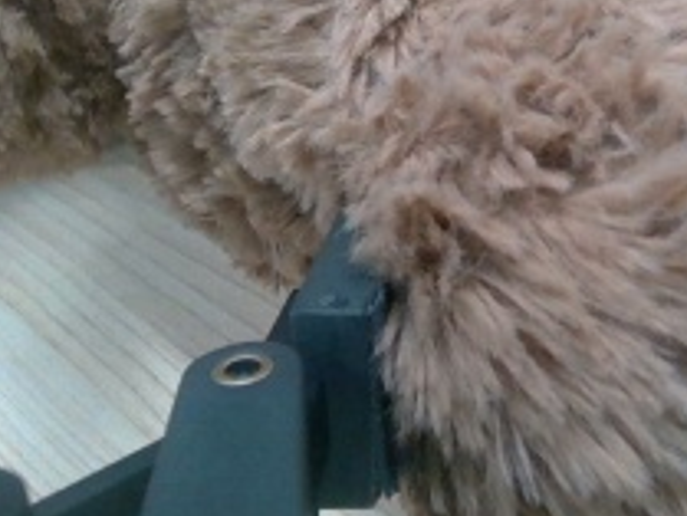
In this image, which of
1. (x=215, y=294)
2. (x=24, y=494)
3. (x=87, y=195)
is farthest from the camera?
(x=87, y=195)

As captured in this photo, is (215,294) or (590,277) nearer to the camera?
(590,277)

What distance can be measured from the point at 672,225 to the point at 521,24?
0.03 meters

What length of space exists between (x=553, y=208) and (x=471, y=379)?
0.062 feet

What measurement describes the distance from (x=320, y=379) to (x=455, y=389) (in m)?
0.01

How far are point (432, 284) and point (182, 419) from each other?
26 millimetres

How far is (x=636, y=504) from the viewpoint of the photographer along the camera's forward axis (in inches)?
2.55

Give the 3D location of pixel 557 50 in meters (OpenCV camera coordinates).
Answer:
(0.023, -0.023, 0.075)

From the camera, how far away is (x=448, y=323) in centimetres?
7.1

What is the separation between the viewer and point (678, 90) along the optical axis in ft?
0.22

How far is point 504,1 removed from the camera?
0.08 m

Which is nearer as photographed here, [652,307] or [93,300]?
[652,307]

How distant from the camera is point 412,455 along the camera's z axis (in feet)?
0.25

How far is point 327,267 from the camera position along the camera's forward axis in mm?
85

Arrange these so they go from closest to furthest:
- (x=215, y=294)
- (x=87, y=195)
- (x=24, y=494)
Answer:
(x=24, y=494), (x=215, y=294), (x=87, y=195)

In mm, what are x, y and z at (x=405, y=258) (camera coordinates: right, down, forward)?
(7, 0, 76)

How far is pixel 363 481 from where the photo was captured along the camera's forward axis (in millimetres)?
79

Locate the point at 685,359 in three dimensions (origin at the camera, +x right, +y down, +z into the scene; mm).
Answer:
(33, 10, 65)

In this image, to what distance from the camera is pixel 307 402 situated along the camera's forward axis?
0.07 metres

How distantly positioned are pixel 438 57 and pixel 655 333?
3.9 centimetres

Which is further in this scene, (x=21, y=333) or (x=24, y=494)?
(x=21, y=333)

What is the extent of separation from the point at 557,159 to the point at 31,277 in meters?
0.23

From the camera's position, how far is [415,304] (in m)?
0.07
